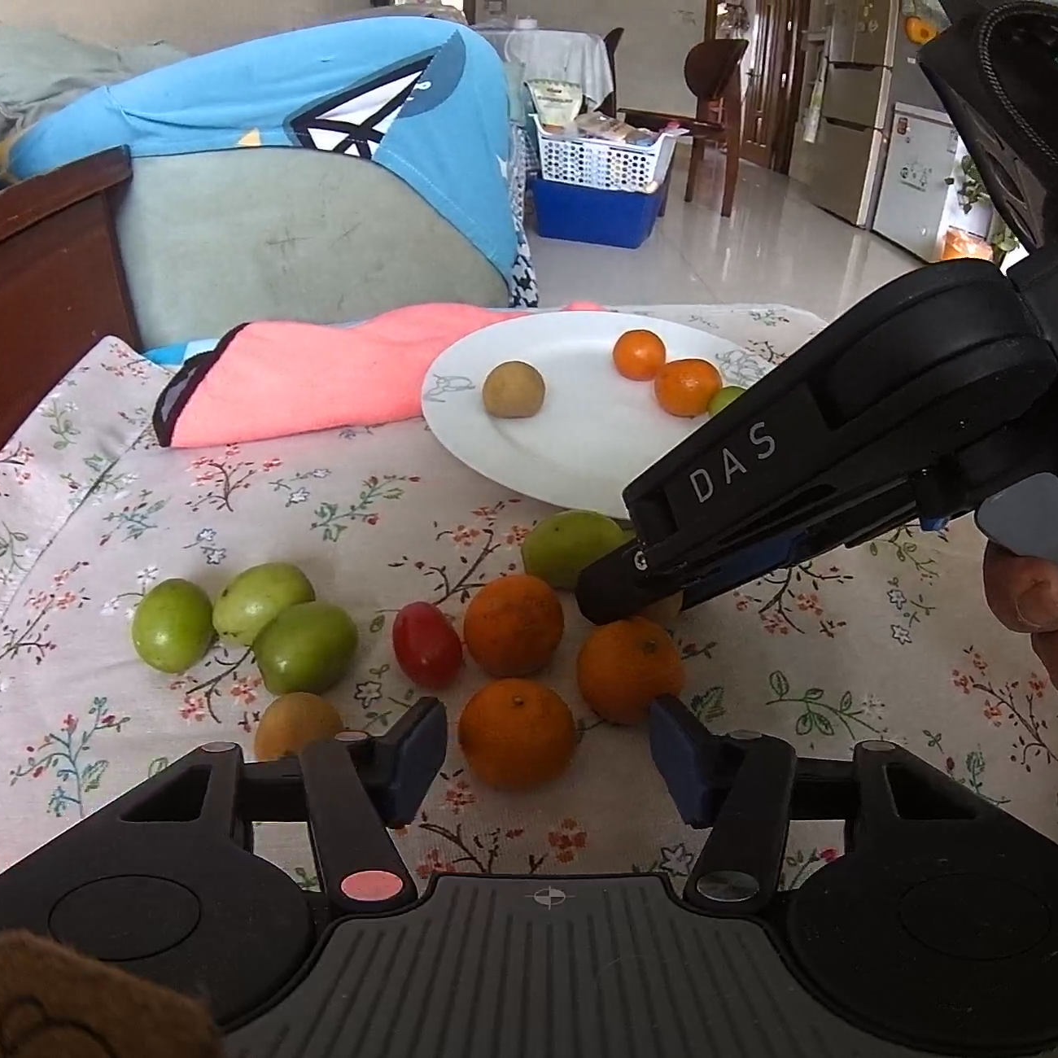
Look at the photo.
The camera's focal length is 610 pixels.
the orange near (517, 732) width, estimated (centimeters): 3
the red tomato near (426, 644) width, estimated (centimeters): 2
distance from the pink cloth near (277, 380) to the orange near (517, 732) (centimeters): 24
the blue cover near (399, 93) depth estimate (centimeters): 32
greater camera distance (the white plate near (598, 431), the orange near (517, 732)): white plate
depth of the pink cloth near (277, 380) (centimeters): 29
